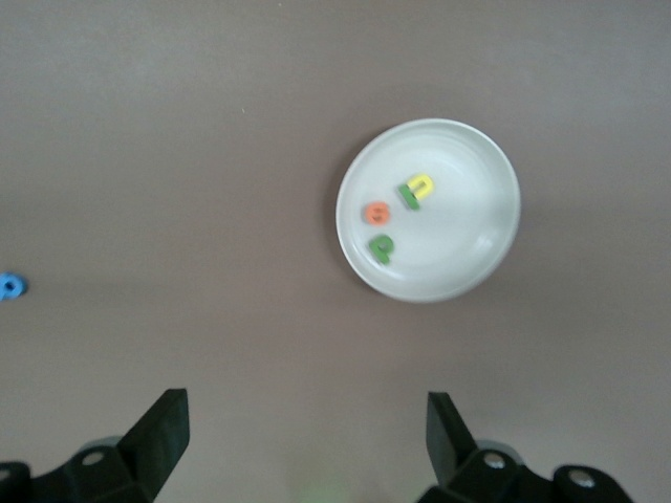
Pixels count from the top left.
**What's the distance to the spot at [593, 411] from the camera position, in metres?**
Maybe 0.557 metres.

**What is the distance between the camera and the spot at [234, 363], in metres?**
I'd estimate 0.501 metres.

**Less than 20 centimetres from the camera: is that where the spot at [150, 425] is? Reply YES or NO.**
YES

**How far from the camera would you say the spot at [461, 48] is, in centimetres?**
It's roughly 40.6 centimetres from the lens.

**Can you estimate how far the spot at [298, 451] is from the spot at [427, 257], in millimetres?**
318 millimetres or so.

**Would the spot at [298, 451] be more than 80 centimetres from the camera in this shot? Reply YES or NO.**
NO

